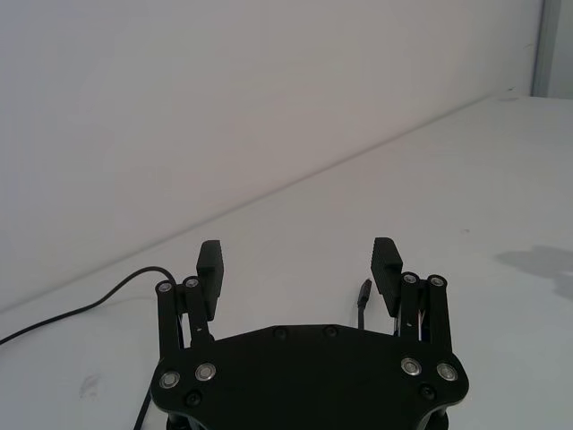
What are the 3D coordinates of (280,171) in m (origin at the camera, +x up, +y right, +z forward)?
(0.077, -0.009, 0.609)

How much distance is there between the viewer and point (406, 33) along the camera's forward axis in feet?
2.135

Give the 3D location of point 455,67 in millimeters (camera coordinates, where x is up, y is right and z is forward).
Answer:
(327, 373, 767)

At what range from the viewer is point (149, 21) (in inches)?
17.03

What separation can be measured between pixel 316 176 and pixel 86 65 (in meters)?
0.392

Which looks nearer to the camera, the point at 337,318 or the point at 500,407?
the point at 500,407

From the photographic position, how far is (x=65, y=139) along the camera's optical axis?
0.427 meters

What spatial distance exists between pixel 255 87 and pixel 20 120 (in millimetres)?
304

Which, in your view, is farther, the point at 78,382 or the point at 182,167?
the point at 182,167

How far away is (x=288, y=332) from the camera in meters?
0.123

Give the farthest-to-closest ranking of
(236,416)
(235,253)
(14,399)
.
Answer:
(235,253), (14,399), (236,416)

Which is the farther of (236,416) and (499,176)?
(499,176)

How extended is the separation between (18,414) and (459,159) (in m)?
0.698

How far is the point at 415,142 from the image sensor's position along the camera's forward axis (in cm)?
72.4

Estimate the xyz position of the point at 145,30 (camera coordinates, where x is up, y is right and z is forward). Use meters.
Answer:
(0.231, -0.174, 0.435)

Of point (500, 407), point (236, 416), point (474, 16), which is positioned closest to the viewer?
point (236, 416)

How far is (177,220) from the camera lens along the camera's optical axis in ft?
1.774

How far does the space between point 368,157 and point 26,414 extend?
62.2 centimetres

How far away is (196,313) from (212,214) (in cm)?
43.2

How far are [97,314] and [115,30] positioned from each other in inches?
13.51

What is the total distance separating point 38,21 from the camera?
380 millimetres

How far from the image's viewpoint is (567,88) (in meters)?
0.909

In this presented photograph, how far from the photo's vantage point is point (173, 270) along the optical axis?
482 mm
